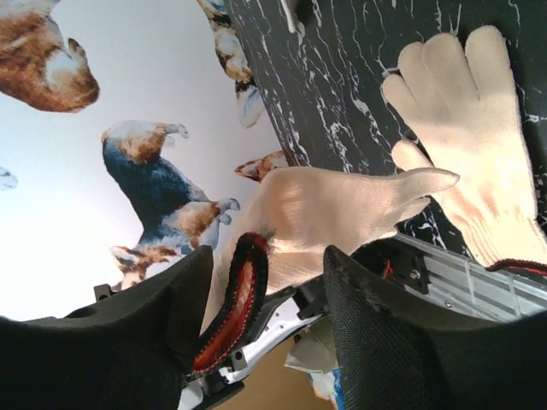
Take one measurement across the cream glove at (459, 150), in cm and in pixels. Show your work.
Physical size ≈ 20.3 cm
Edge pixels: (437, 35), (482, 264)
Size in pixels = sqrt((482 - 437)^2 + (264 - 35)^2) = 233 px
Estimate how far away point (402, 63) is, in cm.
29.4
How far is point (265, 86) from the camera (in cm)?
62.4
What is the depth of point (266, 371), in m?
1.012
